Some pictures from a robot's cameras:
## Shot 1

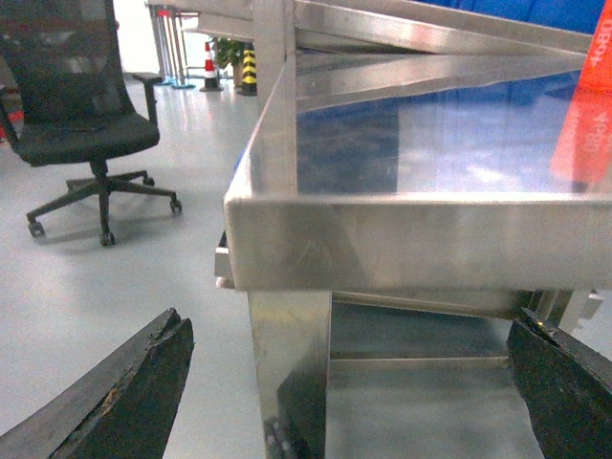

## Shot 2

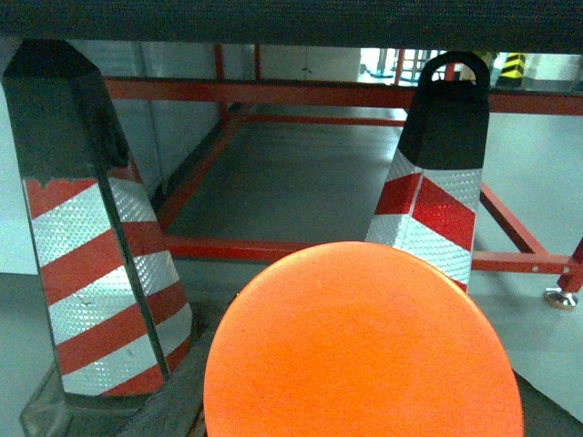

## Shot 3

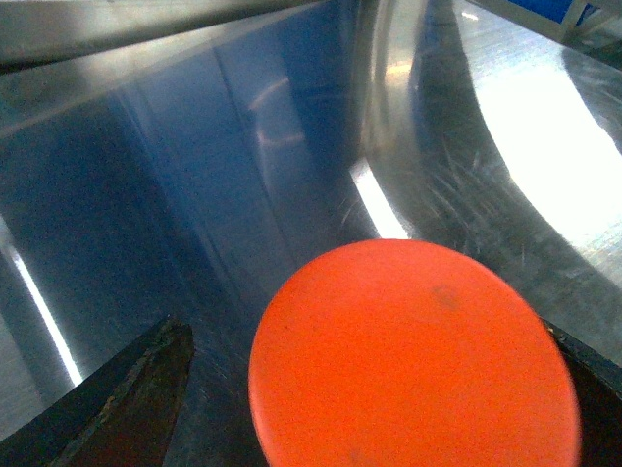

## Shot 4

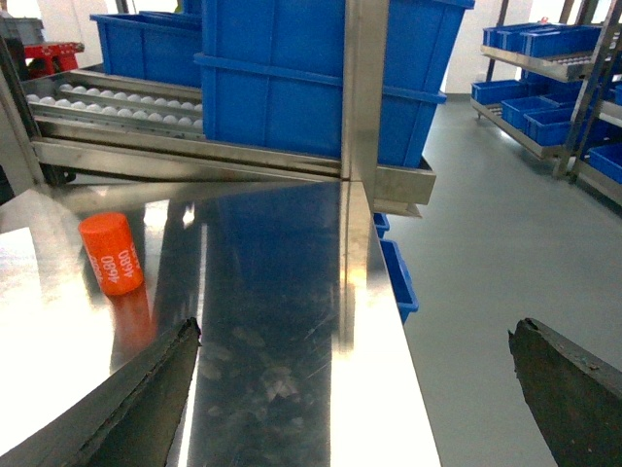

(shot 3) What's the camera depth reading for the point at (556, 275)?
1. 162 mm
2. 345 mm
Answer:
1.
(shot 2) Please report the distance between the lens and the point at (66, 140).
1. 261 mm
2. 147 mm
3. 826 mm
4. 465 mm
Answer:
4.
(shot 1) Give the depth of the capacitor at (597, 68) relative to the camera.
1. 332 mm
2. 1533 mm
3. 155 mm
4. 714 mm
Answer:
1.
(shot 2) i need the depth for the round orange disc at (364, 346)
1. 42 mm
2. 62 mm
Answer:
2.
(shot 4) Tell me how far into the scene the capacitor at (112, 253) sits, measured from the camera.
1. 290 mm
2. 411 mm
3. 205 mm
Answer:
2.
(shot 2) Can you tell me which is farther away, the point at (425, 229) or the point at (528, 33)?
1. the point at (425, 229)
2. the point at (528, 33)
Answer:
1.
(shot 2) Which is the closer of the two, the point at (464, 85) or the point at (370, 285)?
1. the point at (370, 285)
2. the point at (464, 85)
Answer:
1.
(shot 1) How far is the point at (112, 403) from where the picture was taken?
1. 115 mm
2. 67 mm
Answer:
2.
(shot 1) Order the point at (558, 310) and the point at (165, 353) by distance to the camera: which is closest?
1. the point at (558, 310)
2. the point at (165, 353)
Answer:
2.
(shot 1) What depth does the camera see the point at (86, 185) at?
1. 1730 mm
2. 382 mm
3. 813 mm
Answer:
1.
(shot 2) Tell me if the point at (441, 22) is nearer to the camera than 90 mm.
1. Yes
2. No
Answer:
2.
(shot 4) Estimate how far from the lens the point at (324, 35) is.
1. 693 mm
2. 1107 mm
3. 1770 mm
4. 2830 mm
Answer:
1.
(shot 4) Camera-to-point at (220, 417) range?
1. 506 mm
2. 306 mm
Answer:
2.
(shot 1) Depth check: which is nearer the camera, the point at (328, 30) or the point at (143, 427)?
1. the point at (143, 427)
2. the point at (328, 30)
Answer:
1.
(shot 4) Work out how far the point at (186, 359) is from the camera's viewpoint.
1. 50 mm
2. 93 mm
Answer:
2.
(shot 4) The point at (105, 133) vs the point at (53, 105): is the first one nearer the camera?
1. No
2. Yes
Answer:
2.
